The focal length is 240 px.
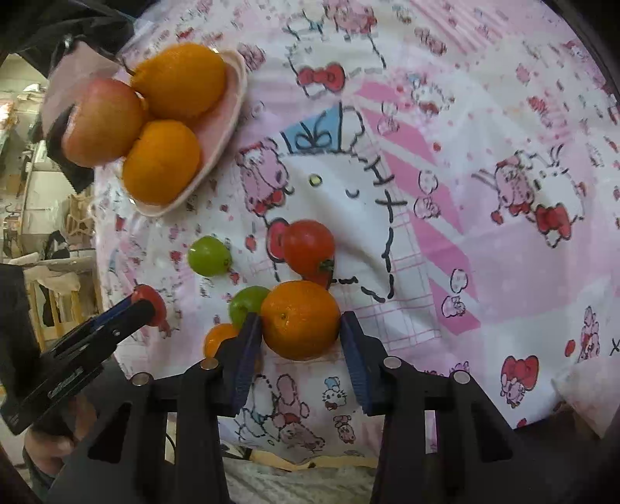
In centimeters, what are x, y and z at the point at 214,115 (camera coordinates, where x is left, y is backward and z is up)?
(8.5, -19.7, 14.2)

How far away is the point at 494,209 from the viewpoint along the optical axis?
94 millimetres

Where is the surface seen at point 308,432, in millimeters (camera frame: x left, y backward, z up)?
(-6, -138, -126)

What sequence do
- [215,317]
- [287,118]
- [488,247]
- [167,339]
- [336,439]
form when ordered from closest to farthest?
[488,247], [336,439], [287,118], [215,317], [167,339]

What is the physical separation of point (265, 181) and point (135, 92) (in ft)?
0.492

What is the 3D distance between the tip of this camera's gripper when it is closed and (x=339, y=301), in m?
0.027

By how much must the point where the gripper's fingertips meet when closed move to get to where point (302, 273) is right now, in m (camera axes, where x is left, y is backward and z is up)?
(0.000, -0.010, 0.027)

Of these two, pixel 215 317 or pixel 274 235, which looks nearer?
pixel 274 235

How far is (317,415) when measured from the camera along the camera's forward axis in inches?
5.35

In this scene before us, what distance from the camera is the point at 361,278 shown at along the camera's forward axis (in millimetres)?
135

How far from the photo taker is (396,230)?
12.3cm

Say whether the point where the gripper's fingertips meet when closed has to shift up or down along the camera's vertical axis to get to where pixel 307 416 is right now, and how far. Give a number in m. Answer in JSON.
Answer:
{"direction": "down", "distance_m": 0.073}

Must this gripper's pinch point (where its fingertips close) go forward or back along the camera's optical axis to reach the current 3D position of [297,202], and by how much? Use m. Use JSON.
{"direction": "forward", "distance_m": 0.027}

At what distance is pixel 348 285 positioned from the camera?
0.456 feet

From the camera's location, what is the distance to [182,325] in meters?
0.208

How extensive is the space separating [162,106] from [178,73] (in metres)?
0.033

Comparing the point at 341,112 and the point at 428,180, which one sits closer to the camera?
the point at 428,180

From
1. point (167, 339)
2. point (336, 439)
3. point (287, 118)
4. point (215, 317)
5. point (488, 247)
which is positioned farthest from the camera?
point (167, 339)

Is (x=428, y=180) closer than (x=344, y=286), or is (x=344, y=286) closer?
(x=428, y=180)

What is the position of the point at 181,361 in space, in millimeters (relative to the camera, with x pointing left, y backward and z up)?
(123, -209, -107)

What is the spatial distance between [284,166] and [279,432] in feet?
0.660

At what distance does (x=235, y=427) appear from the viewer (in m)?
0.177

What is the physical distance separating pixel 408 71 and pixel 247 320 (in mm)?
184

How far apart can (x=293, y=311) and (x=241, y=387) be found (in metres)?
0.051

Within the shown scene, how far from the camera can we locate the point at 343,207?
0.140 metres

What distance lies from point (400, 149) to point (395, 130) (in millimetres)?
14

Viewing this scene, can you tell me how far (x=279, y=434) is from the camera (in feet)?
0.494
